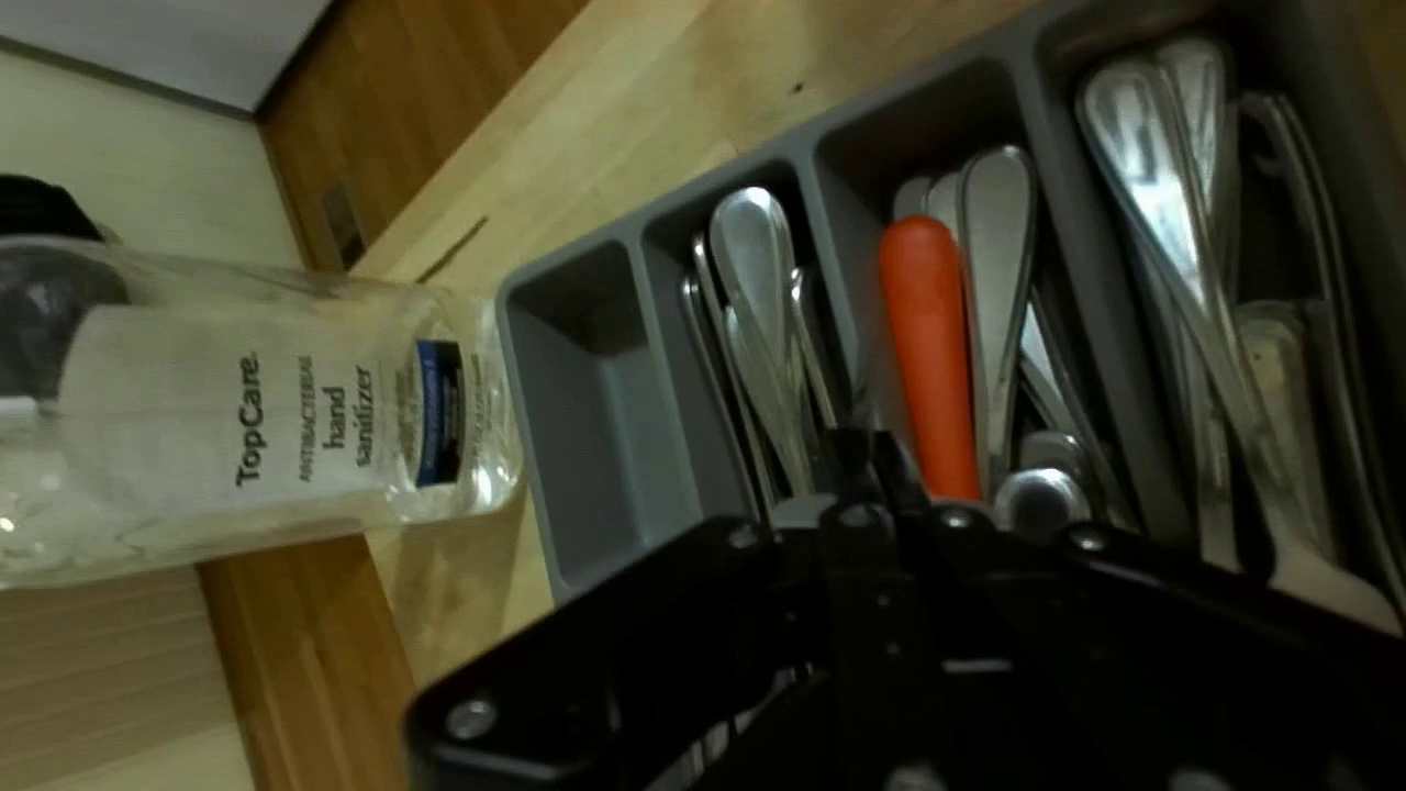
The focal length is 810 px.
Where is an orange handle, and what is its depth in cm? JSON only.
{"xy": [919, 256], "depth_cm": 23.6}
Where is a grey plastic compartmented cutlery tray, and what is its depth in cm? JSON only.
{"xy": [632, 463], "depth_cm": 31.8}
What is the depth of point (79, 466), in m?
0.220
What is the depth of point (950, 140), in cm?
23.5
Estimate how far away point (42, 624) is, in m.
2.003
